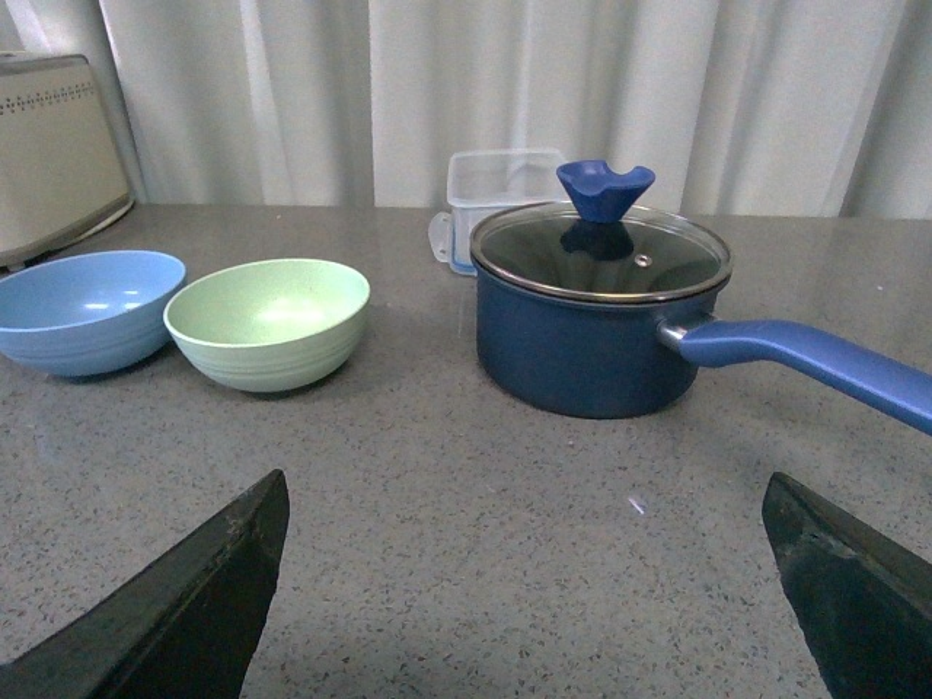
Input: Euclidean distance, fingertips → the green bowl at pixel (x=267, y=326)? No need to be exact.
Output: roughly 38 centimetres
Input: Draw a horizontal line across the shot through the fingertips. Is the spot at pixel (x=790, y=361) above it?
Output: Yes.
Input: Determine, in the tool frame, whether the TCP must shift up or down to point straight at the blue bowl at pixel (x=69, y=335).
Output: To aim directly at the blue bowl at pixel (x=69, y=335), the end effector must shift, in its own frame, down.
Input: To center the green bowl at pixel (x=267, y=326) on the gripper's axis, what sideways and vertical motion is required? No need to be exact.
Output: You'd move 16 centimetres to the left and 13 centimetres down.
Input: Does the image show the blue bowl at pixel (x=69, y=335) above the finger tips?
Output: Yes.
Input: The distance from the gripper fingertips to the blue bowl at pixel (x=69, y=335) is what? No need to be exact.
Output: Looks like 37 centimetres.
